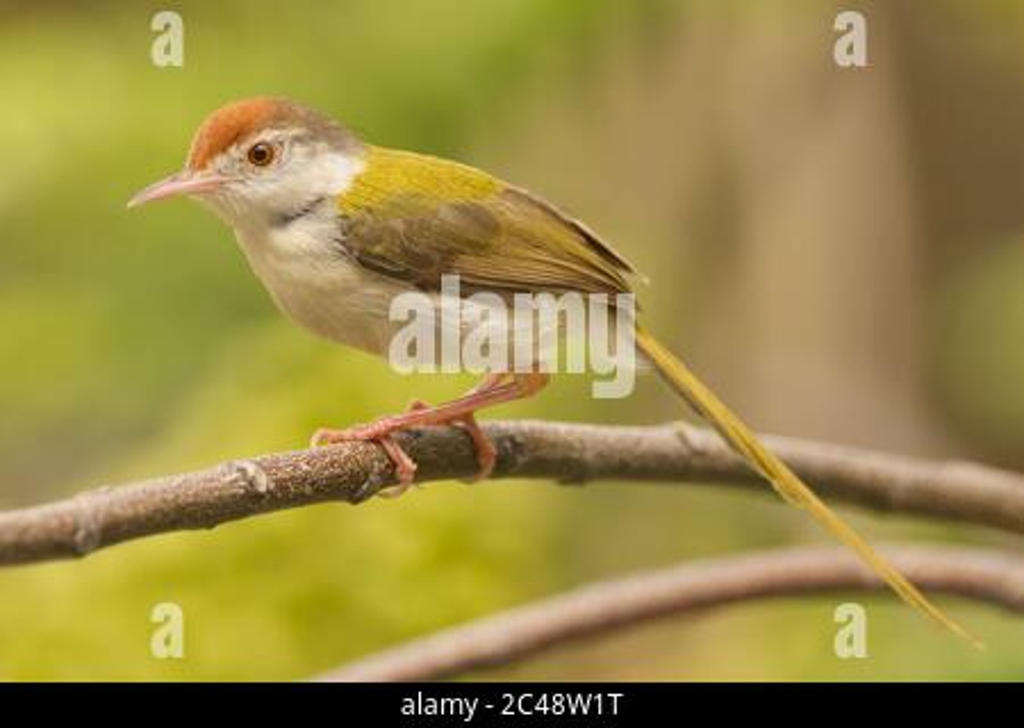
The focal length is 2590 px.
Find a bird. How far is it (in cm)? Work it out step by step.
Pixel: (408, 246)
Edge pixels: (196, 137), (975, 642)
Size in the image = √((975 − 196)² + (642 − 137)²) = 928 px
True size ≈ 11.8 cm
Depth = focal length × true size ÷ size in the image = 2590 × 11.8 ÷ 928 = 32.9 cm
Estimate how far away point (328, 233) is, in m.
0.328
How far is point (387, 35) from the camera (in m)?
0.403
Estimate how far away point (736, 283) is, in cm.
43.9
